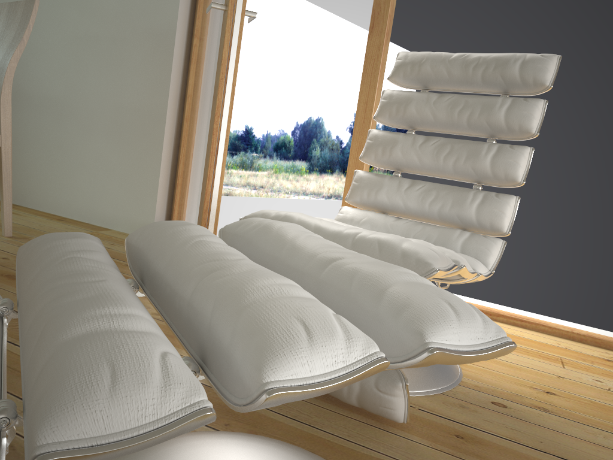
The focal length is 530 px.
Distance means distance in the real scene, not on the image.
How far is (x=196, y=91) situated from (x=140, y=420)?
2209 millimetres

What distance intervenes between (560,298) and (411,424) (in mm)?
1157

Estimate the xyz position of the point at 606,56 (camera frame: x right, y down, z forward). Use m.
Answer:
(1.10, -0.58, 1.94)

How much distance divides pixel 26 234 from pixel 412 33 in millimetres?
1924

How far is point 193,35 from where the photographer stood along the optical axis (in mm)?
2643

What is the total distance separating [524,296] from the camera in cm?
210

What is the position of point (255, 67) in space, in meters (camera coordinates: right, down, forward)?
(-1.89, -5.44, 19.79)

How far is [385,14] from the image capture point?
2.26 metres

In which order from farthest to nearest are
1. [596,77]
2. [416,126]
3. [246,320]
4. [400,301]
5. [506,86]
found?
[596,77] → [416,126] → [506,86] → [400,301] → [246,320]

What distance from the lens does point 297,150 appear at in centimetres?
2245

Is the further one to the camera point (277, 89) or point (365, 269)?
point (277, 89)

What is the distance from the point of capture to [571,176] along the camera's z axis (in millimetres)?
2007

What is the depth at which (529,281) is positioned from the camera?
2085 mm

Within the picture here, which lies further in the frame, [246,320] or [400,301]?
[400,301]

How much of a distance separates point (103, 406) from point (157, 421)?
4cm

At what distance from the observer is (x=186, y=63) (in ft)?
8.78

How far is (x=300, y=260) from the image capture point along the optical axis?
725 mm

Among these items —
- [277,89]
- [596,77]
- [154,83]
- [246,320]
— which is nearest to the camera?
[246,320]

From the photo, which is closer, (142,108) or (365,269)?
(365,269)

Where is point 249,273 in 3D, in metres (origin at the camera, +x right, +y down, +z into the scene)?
(-0.06, 0.06, 0.57)

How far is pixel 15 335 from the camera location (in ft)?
4.35

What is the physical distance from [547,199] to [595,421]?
3.10 ft

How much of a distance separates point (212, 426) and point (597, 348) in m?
1.56
